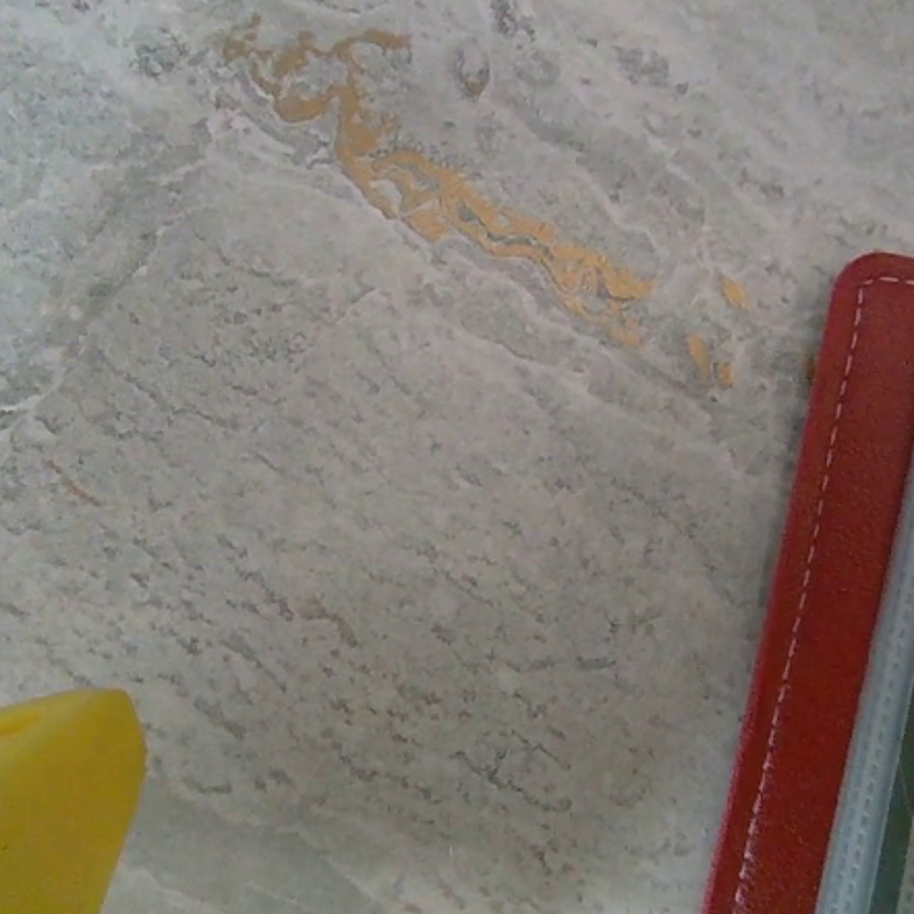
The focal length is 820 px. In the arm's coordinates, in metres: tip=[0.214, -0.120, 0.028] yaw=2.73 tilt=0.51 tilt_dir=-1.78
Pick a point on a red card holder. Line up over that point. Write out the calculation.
Red card holder: pixel (888, 301)
Spot straight below the gripper: (558, 698)
Gap right in the picture ≈ 0.043 m
Gap up in the picture ≈ 0.052 m
Picture right, in the arm's axes = (cos(yaw), sin(yaw)) = (cos(2.73), sin(2.73)) = (-0.916, 0.400)
Picture up, in the arm's axes = (-sin(yaw), cos(yaw)) = (-0.400, -0.916)
Move = gap right × picture right + gap up × picture up = 0.043 × (-0.916, 0.400) + 0.052 × (-0.400, -0.916) = (-0.060, -0.030) m
New position = tip + move = (0.214, -0.120) + (-0.060, -0.030) = (0.154, -0.150) m
Distance to move = √((-0.060)² + (-0.030)²) = 0.067 m
Lined up before the move (within 0.02 m)? 0.067 ≥ 0.02, so no
